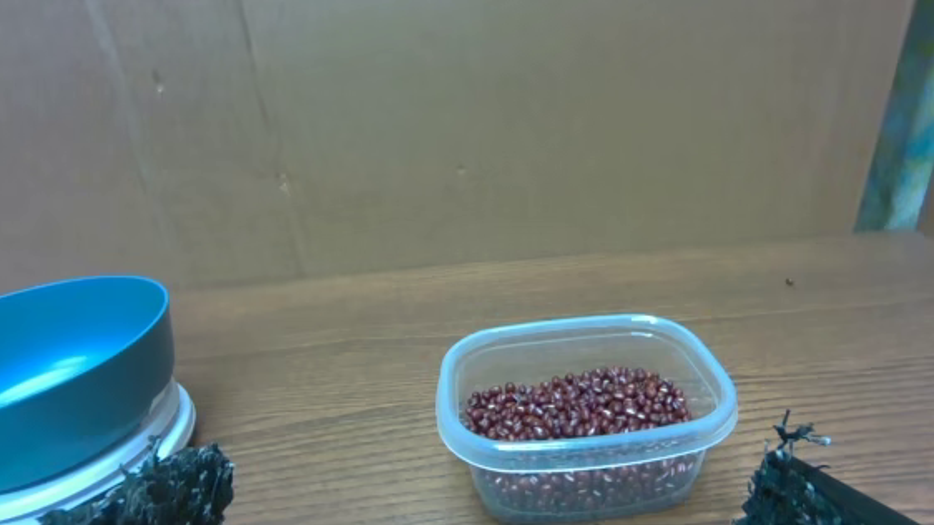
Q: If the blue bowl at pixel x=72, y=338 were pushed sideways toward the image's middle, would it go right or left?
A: right
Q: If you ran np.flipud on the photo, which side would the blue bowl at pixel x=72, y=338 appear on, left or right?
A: left
